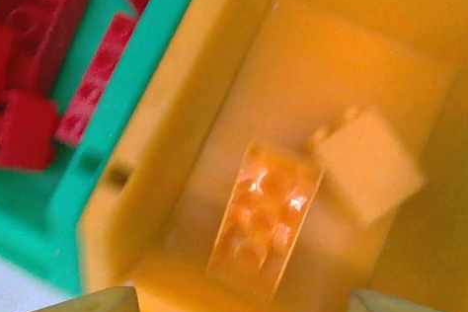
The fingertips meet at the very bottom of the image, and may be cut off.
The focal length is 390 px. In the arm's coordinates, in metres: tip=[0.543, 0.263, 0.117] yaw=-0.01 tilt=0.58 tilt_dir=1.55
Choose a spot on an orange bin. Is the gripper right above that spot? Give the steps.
Orange bin: pixel (210, 59)
Spot straight below the gripper: (241, 268)
Error right in the image ≈ -0.011 m
Error up in the image ≈ 0.073 m
Image right, in the arm's axes = (cos(yaw), sin(yaw)) = (cos(-0.01), sin(-0.01)) = (1.000, -0.010)
Image up, in the arm's axes = (-sin(yaw), cos(yaw)) = (0.010, 1.000)
Move = error right · image right + error up · image up = -0.011 · (1.000, -0.010) + 0.073 · (0.010, 1.000) = (-0.010, 0.073) m
Goal = tip + move = (0.543, 0.263) + (-0.010, 0.073) = (0.533, 0.336) m
Length of the move = √((-0.010)² + 0.073²) = 0.074 m
Lined up (within 0.02 m)? 0.074 ≥ 0.02, so no
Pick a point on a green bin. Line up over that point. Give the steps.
Green bin: pixel (13, 212)
Spot straight below the gripper: (241, 268)
Error right in the image ≈ -0.089 m
Error up in the image ≈ 0.021 m
Image right, in the arm's axes = (cos(yaw), sin(yaw)) = (cos(-0.01), sin(-0.01)) = (1.000, -0.010)
Image up, in the arm's axes = (-sin(yaw), cos(yaw)) = (0.010, 1.000)
Move = error right · image right + error up · image up = -0.089 · (1.000, -0.010) + 0.021 · (0.010, 1.000) = (-0.089, 0.022) m
Goal = tip + move = (0.543, 0.263) + (-0.089, 0.022) = (0.454, 0.285) m
Length of the move = √((-0.089)² + 0.022²) = 0.092 m
Lined up already (within 0.02 m)? 0.092 ≥ 0.02, so no
